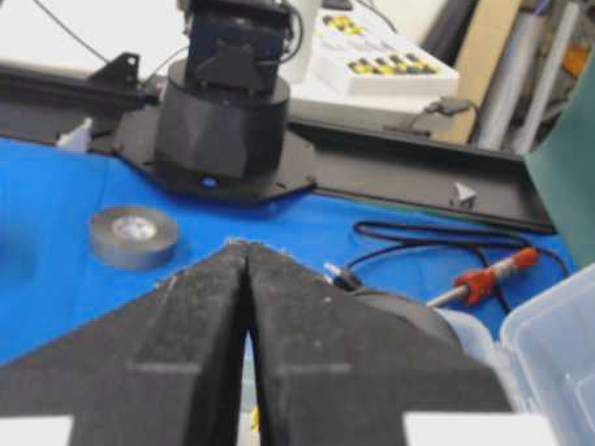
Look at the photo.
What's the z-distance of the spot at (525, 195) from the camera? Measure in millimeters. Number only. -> 879
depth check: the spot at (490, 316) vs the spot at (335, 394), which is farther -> spot at (490, 316)
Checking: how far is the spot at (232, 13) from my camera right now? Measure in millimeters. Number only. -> 694
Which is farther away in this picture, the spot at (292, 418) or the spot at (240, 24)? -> spot at (240, 24)
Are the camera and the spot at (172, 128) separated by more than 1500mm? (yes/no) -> No.
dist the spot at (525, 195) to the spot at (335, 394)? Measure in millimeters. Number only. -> 828
